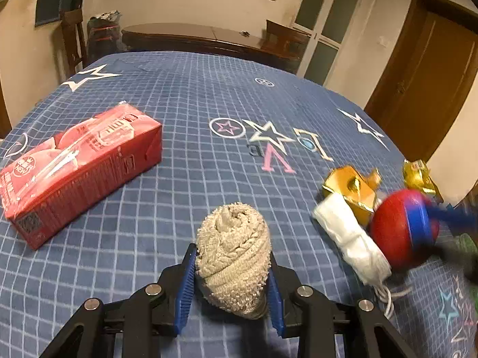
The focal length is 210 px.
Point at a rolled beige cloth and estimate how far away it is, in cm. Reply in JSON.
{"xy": [233, 272], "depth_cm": 8.9}
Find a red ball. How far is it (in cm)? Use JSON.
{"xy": [393, 238], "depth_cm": 12.9}
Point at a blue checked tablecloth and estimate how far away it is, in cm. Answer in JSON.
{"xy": [195, 101], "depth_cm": 24.0}
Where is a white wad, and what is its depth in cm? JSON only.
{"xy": [352, 238], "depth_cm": 13.4}
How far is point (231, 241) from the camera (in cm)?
9.4
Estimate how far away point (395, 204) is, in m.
0.14
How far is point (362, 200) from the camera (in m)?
0.15
